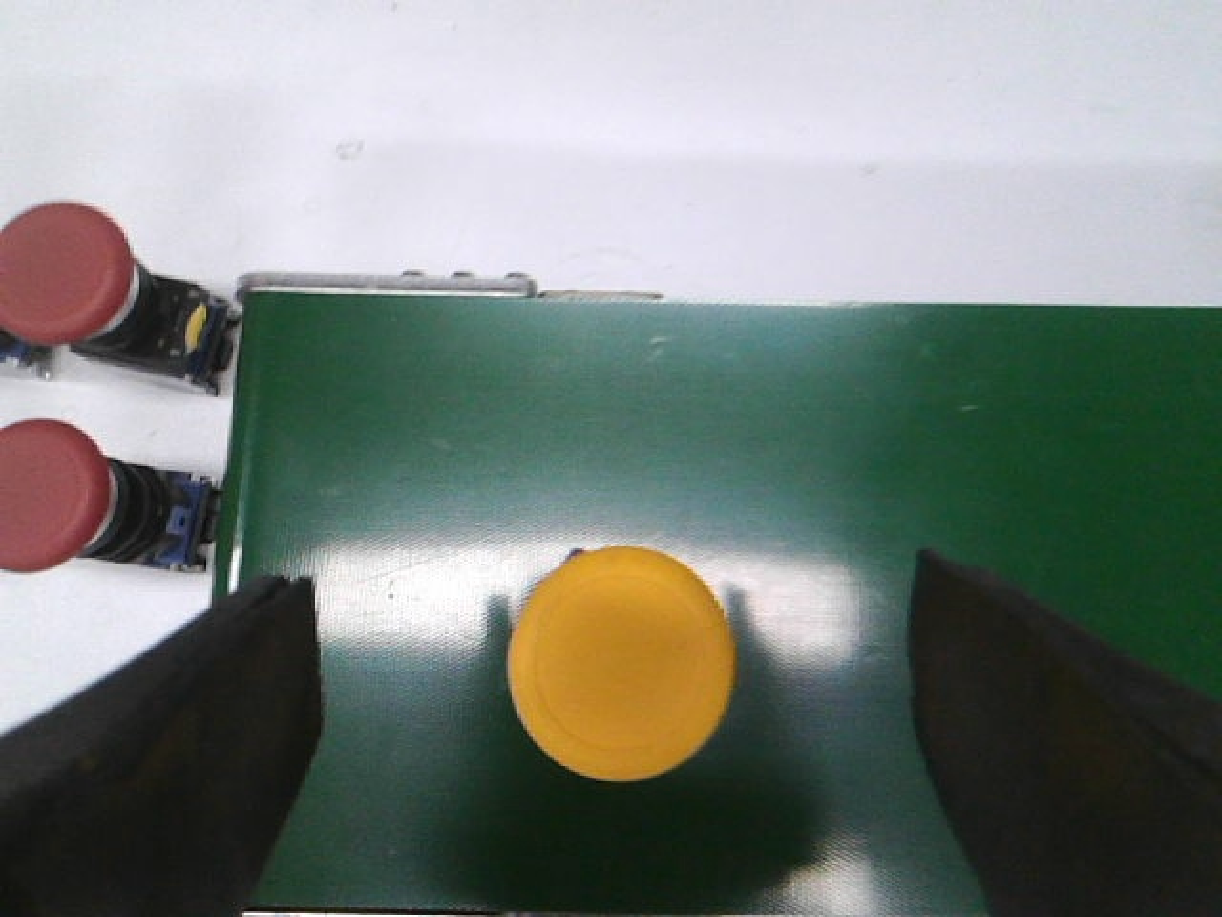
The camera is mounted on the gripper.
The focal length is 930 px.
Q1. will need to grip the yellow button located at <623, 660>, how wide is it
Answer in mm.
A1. Just about 37 mm.

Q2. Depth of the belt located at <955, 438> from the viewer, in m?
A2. About 0.236 m from the camera.

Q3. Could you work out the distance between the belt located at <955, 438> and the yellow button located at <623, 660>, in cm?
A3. I'd say 12.7 cm.

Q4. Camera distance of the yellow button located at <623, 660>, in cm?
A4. Approximately 14.8 cm.

